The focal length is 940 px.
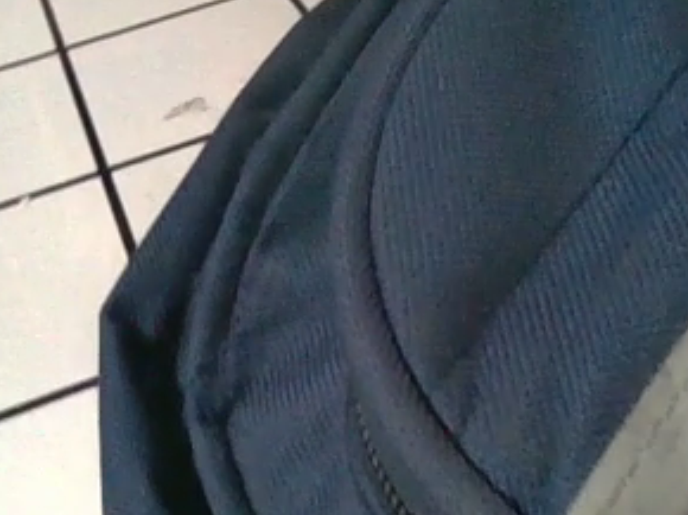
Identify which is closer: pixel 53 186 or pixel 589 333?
pixel 589 333

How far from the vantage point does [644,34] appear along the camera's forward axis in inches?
4.87

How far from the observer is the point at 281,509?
0.118 metres

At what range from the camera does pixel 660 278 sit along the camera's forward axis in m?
0.096

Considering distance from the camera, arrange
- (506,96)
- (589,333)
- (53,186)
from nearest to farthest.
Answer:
(589,333)
(506,96)
(53,186)

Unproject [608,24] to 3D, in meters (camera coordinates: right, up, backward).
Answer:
(0.034, 0.030, -0.123)

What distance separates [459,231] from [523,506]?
0.106 feet

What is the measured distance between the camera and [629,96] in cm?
11.8

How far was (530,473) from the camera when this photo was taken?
0.084m

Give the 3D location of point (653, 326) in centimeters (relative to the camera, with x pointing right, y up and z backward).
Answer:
(3.1, -0.7, -9.2)

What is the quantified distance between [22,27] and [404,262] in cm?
38.3

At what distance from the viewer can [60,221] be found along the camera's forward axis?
32.2 cm

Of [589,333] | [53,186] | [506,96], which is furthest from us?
[53,186]

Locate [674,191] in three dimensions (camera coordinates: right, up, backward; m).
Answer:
(0.037, 0.007, -0.106)

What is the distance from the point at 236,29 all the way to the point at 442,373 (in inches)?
13.23

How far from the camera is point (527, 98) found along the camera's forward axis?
0.114m

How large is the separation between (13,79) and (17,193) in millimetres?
84

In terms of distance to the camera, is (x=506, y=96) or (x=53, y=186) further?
(x=53, y=186)

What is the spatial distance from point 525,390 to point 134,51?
1.135 ft

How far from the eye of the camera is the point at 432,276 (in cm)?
9.9

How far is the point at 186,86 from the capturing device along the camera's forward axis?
378 millimetres
